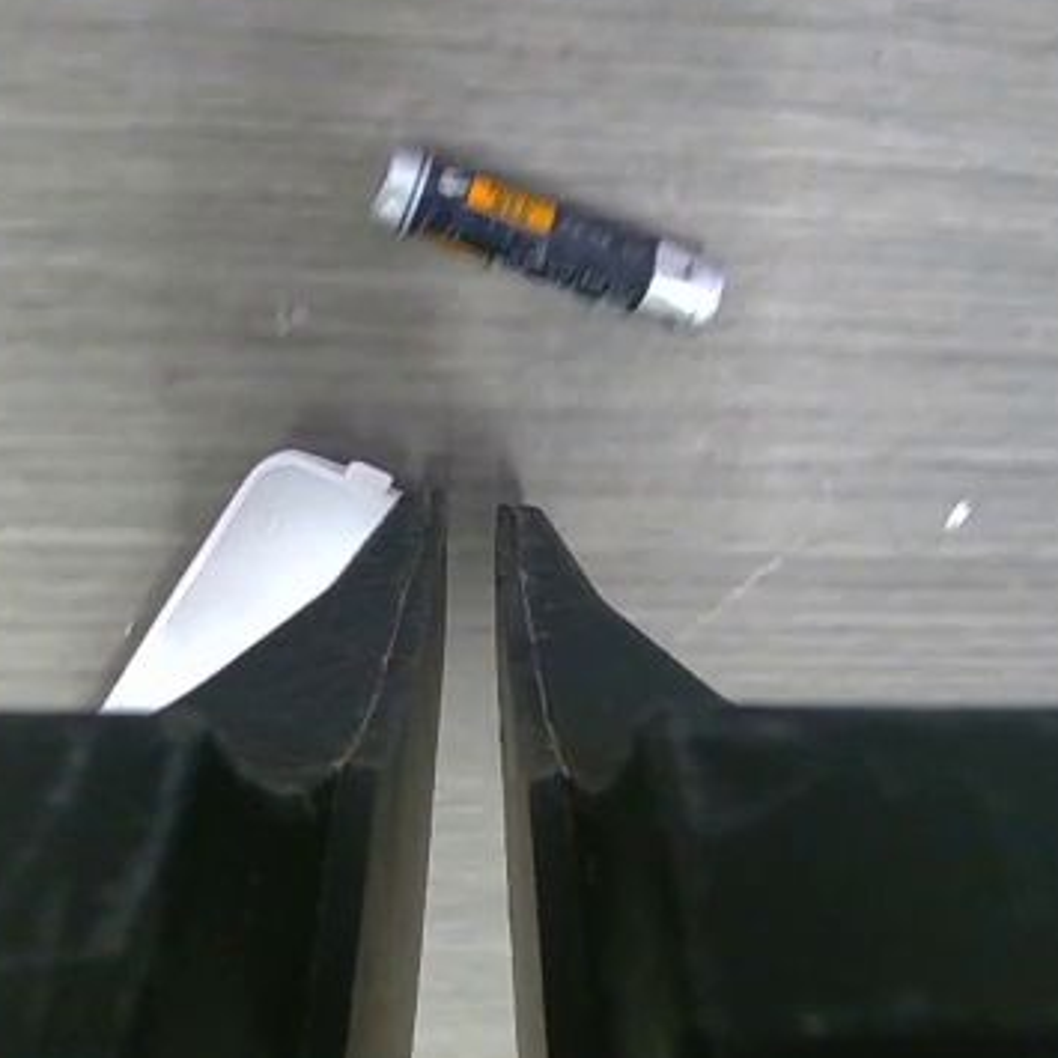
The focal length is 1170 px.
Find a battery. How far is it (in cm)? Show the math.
Location: (597, 257)
Edge pixels: (384, 182), (720, 297)
Apparent size = √((720 - 384)² + (297 - 182)²) = 355 px
Physical size ≈ 4.1 cm
Distance from the camera = focal length × physical size / apparent size = 1170 × 4.1 / 355 = 13.5 cm
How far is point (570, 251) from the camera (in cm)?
13.4
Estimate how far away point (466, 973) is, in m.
0.176
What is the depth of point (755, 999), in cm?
3.3
